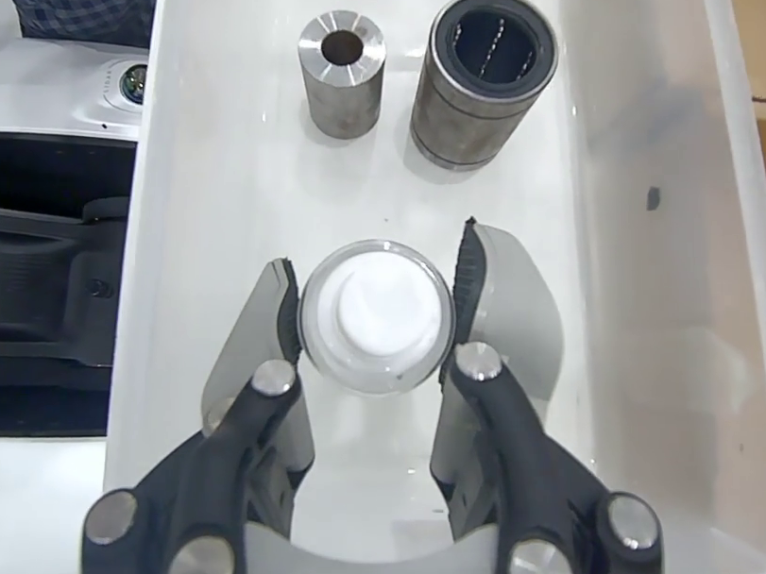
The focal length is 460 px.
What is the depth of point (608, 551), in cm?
6.4
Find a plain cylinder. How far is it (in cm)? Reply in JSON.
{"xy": [342, 46], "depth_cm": 20.0}
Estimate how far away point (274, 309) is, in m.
0.107
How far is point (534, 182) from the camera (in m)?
0.243
